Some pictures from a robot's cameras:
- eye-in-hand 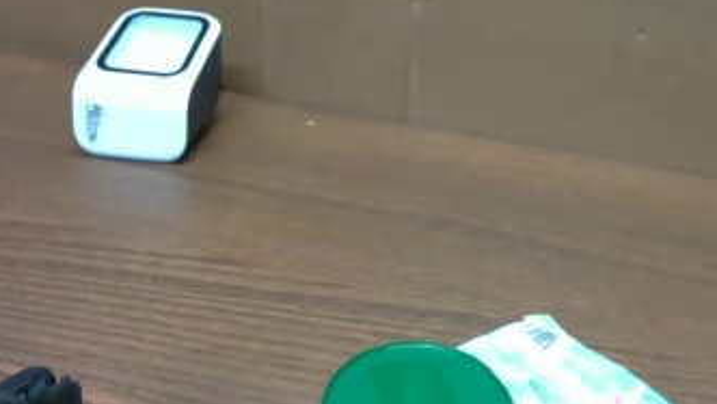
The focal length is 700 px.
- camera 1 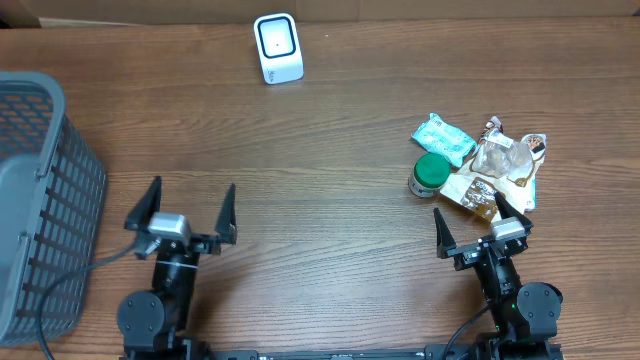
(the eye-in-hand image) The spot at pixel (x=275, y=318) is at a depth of 0.40 metres.
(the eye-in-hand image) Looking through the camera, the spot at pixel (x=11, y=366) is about 0.37 metres away.
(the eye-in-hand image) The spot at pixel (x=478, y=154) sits 0.60 metres from the camera.
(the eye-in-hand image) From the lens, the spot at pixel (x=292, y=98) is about 0.68 metres away.
